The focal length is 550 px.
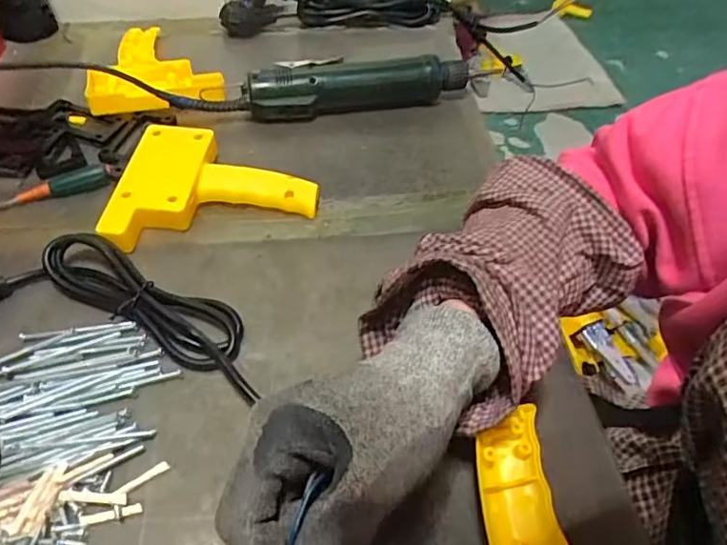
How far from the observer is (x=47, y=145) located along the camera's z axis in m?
0.46

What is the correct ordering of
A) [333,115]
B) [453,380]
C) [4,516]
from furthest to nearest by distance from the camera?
[333,115] → [4,516] → [453,380]

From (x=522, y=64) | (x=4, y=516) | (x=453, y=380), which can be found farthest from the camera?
(x=522, y=64)

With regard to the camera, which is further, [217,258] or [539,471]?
[217,258]

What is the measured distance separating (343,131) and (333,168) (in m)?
0.05

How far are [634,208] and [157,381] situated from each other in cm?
31.3

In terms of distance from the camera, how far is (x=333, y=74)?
50.9 centimetres

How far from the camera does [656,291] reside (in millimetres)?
389

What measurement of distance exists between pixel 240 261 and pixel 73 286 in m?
0.12

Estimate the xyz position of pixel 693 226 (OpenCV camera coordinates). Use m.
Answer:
(0.184, -0.026, 0.320)

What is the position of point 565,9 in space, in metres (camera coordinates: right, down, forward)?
(0.706, -0.925, 1.975)

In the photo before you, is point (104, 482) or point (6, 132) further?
point (6, 132)

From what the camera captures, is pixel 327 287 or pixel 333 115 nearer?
pixel 327 287

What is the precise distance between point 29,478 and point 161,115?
1.121 feet

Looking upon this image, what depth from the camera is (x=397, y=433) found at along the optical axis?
21.5cm

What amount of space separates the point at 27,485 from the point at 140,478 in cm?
5.9

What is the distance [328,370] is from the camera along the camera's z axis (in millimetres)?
354

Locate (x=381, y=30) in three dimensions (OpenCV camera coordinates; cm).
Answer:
(2.0, -27.9, 63.2)

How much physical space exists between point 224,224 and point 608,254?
27.7 centimetres

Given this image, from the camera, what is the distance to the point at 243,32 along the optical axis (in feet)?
1.95

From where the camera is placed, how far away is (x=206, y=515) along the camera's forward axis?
29.0cm

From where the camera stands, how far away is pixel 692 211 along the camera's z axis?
0.32 metres

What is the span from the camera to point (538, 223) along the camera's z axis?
0.34 meters
